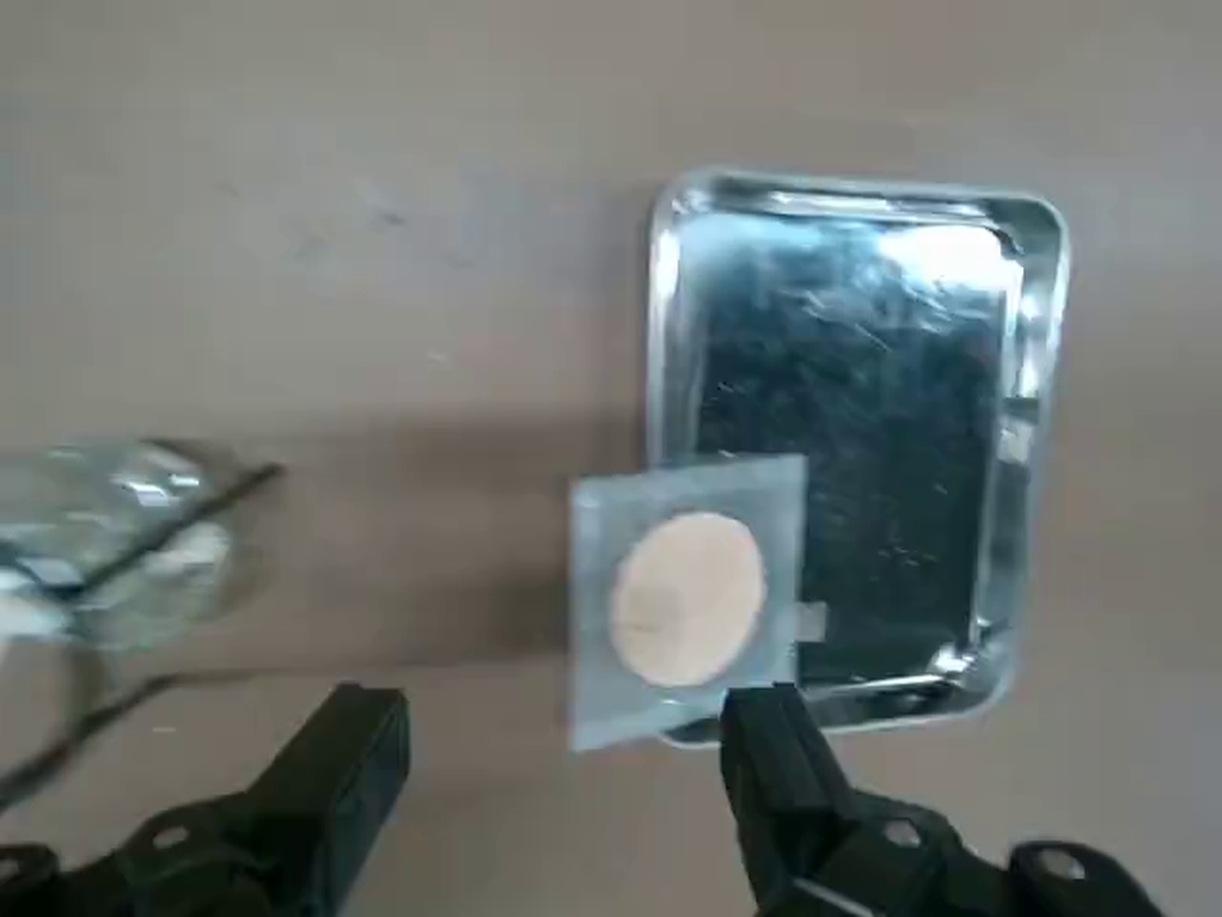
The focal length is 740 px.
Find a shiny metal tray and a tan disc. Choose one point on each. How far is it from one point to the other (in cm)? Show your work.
Shiny metal tray: at (860, 383), depth: about 35.9 cm
Tan disc: at (686, 595), depth: about 33.6 cm
Offset in the image plane: about 13.2 cm
Depth offset = 35.9 - 33.6 = 2.3 cm
Distance = sqrt(offset in the image plane^2 + depth offset^2) = sqrt(13.2^2 + 2.3^2) = 13.4 cm
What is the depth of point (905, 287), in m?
0.354
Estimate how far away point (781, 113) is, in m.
0.326
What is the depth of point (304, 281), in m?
0.296
